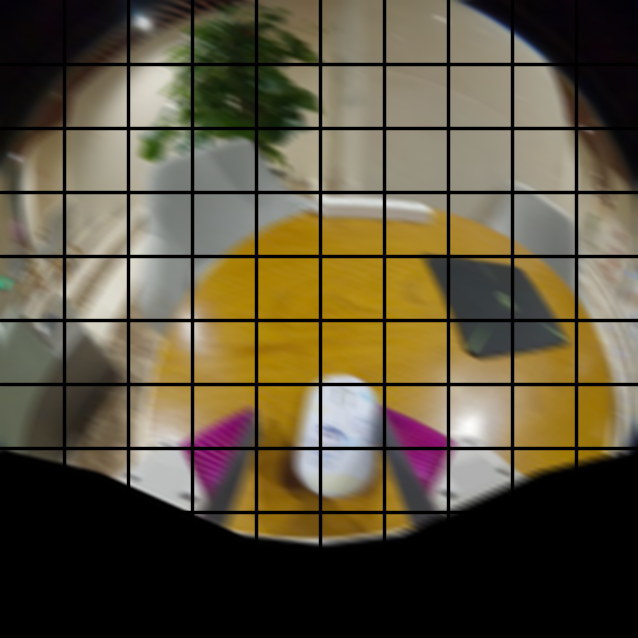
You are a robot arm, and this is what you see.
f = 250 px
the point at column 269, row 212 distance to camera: 0.942 meters
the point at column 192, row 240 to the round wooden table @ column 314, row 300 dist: 0.765 meters
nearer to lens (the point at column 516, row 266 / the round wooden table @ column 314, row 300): The round wooden table @ column 314, row 300
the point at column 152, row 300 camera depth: 0.505 meters
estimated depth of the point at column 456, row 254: 0.387 meters
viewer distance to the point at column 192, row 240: 0.830 meters
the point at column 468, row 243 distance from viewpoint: 0.421 meters
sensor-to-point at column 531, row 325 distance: 0.270 meters
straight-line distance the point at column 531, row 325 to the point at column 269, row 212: 0.961 meters
